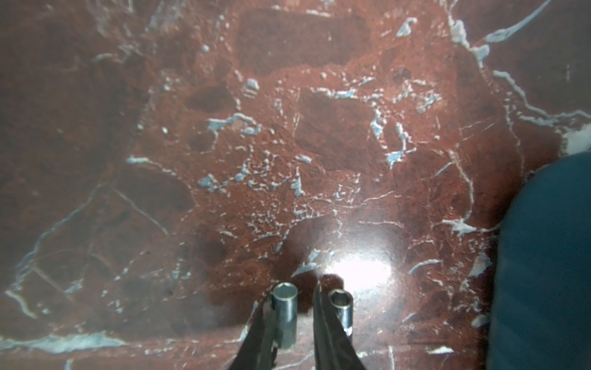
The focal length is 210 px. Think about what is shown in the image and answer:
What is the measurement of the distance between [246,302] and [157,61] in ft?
0.327

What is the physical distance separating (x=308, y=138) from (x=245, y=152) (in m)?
0.027

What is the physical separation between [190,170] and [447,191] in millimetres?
117

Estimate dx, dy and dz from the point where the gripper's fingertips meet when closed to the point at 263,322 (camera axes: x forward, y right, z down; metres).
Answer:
(-0.021, -0.012, -0.004)

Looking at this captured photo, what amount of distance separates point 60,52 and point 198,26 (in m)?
0.048

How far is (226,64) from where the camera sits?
80mm

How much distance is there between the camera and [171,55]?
0.077 m

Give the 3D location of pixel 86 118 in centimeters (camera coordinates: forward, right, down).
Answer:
(7.7, -7.7, -2.3)

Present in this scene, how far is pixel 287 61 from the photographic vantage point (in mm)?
82

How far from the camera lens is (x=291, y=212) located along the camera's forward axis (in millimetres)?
92

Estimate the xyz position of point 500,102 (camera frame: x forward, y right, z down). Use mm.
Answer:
(96, 96, -35)

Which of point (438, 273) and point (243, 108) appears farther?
point (438, 273)

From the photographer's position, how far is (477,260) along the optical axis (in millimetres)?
108

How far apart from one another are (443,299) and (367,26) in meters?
0.129

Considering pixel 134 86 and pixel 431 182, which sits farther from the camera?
pixel 431 182

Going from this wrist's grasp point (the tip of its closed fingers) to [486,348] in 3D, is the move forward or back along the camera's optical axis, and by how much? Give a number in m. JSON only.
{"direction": "forward", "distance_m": 0.024}

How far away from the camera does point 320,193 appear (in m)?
0.092

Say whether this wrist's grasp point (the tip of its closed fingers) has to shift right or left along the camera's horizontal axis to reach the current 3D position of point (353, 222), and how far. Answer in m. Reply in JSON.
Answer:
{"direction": "right", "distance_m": 0.027}

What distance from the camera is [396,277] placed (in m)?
0.104

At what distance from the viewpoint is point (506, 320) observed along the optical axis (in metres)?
0.098

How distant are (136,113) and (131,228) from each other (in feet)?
0.141

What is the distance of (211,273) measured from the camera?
9.2cm

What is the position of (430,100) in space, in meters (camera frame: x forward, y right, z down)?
(0.092, 0.060, -0.035)

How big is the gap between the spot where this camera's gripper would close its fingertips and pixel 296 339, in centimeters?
2.2
